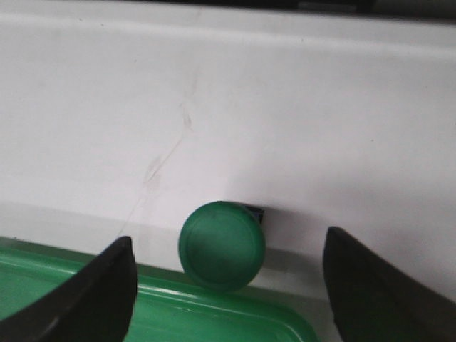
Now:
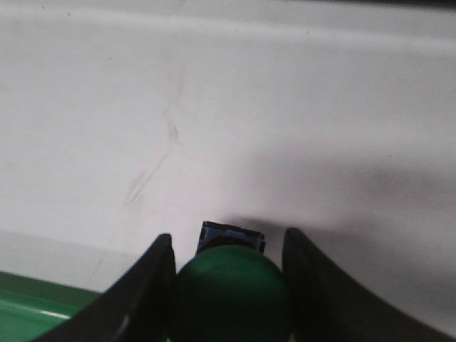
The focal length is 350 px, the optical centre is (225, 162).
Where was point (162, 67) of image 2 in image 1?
[179, 68]
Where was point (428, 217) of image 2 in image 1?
[405, 194]
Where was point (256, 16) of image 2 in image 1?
[259, 27]
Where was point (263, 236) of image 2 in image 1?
[262, 211]
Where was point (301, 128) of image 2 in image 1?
[296, 119]
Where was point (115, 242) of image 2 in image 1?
[134, 215]
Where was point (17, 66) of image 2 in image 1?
[56, 67]
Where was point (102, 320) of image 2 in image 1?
on the gripper
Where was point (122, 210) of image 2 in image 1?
[141, 187]
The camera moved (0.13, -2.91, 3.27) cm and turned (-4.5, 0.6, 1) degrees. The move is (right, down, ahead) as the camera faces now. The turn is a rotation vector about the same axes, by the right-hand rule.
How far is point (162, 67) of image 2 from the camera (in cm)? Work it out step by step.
Match in image 1: (179, 68)
Lens distortion: small
Corrected for the turn = (179, 68) rotated by (4.5, -0.6, -1) degrees = (172, 39)
Shift in y = 39 − 67 = -28 px
Pixels from centre = 39 − 162 = -123 px
Depth = (focal length × move down − pixels from centre × move ahead) / shift = (350 × (-2.91) − (-123) × 3.27) / (-28) = (-1018.5 − (-402.21)) / (-28) = -616.29 / (-28) = 22.0 cm
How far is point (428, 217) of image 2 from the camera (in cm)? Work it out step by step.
Match in image 1: (405, 194)
Lens distortion: small
Corrected for the turn = (405, 194) rotated by (4.5, -0.6, -1) degrees = (400, 163)
Shift in y = 163 − 217 = -54 px
Pixels from centre = 163 − 162 = 1 px
Depth = (focal length × move down − pixels from centre × move ahead) / shift = (350 × (-2.91) − 1 × 3.27) / (-54) = (-1018.5 − 3.27) / (-54) = -1021.77 / (-54) = 18.9 cm
